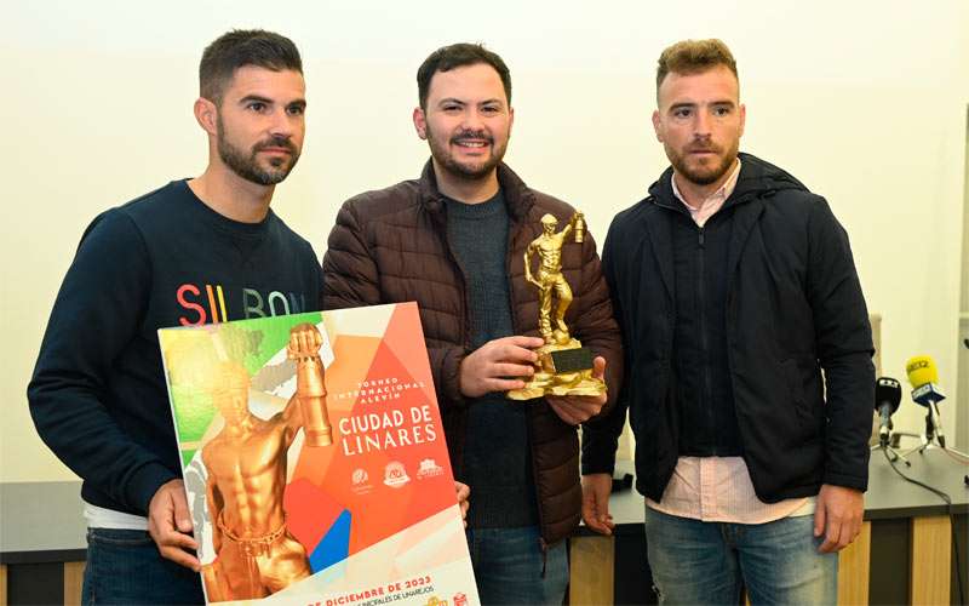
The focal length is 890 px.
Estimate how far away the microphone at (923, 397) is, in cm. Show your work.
Edges: (921, 354), (934, 447)
Actual span across the line of sight ≈ 29.2 cm
Apparent span = √((934 - 921)² + (447 - 354)²) = 94 px
Distance from the camera = focal length × actual span / apparent span = 890 × 29.2 / 94 = 276.5 cm
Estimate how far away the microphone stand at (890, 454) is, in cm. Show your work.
Edges: (871, 446), (911, 464)
Actual span across the line of sight ≈ 14.1 cm
Apparent span = √((911 - 871)² + (464 - 446)²) = 44 px
Distance from the camera = focal length × actual span / apparent span = 890 × 14.1 / 44 = 285.2 cm
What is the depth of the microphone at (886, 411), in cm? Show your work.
Edges: (888, 376), (888, 445)
Actual span across the line of sight ≈ 22.2 cm
Apparent span = 445 - 376 = 69 px
Distance from the camera = focal length × actual span / apparent span = 890 × 22.2 / 69 = 286.3 cm
